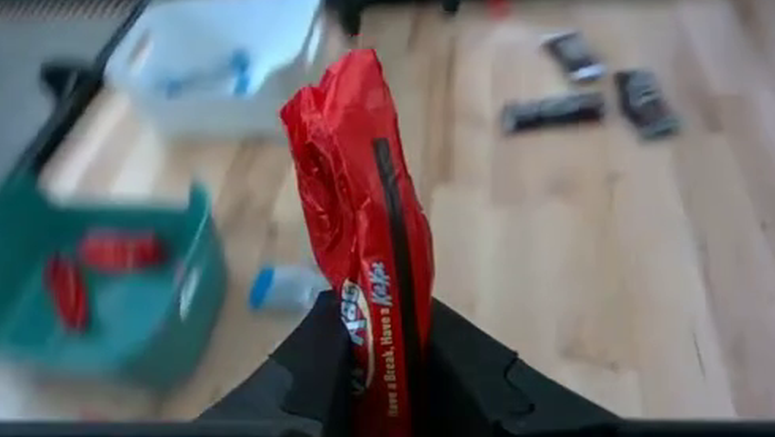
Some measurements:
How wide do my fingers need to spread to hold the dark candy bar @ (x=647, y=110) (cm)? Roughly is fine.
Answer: The dark candy bar @ (x=647, y=110): about 3 centimeters.
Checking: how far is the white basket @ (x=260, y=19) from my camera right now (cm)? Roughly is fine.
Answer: 54 centimeters.
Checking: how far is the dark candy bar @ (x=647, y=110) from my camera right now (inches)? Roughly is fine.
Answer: Around 16 inches.
